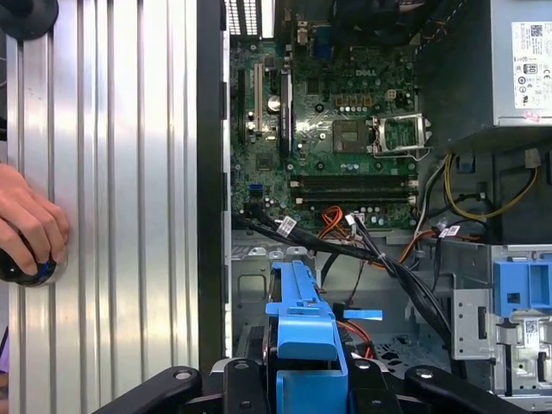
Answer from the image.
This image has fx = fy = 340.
- Work out whether the point at [408, 228] or the caddy near [302, 315] is the more distant one.
- The point at [408, 228].
- Please report how much more distance separates the camera from the point at [400, 232] than from the point at [410, 380]. Round it.
- ~34 centimeters.
- I'm trying to tell which is farther from the camera, the point at [245, 51] or the point at [479, 14].
- The point at [245, 51].
- Work out how far the point at [400, 232] is from the caddy near [302, 315]. Round it.
- ~36 centimeters.
- Estimate the distance from the camera to the point at [541, 288]. Round it.
- ~29 centimeters.
